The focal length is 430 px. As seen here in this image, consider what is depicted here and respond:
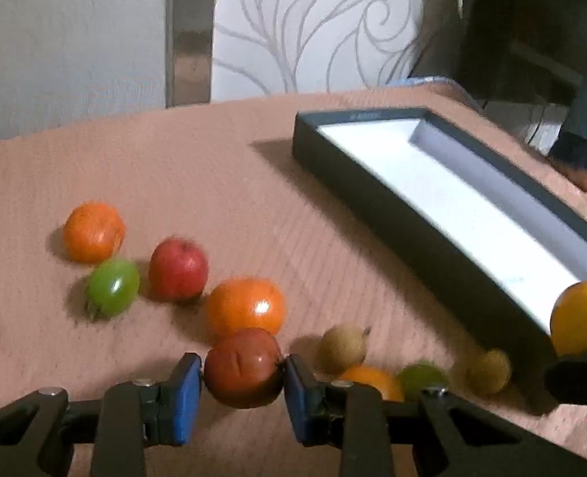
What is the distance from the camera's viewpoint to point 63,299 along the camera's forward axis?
215 mm

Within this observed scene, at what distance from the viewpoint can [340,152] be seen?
0.319 m

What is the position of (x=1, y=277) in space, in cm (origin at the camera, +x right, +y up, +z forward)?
(-17.9, -2.2, 21.9)

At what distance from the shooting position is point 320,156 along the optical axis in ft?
1.133

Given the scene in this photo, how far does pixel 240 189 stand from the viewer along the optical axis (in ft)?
1.080

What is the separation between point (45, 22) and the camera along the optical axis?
0.376 meters

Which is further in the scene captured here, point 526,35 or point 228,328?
point 526,35

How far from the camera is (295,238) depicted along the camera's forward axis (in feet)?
0.951

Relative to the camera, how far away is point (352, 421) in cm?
8.6

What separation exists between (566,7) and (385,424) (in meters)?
0.991

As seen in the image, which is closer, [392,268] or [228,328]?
[228,328]

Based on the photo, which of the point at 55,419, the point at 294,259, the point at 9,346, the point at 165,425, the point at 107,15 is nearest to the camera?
the point at 55,419

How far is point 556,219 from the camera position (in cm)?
33.5

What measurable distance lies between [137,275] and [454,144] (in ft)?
1.136

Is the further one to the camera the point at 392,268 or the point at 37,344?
the point at 392,268

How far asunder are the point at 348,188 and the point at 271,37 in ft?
1.263

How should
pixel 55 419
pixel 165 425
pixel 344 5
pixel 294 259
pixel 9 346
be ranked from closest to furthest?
pixel 55 419 < pixel 165 425 < pixel 9 346 < pixel 294 259 < pixel 344 5

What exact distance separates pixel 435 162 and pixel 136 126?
0.311 metres

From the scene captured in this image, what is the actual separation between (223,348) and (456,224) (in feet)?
0.832

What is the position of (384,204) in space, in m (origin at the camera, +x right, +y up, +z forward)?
(0.063, 0.024, 0.289)

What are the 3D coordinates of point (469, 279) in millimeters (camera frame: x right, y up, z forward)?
(104, -23, 236)

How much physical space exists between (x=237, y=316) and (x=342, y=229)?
5.36 inches

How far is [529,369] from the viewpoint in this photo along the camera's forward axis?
20.5cm
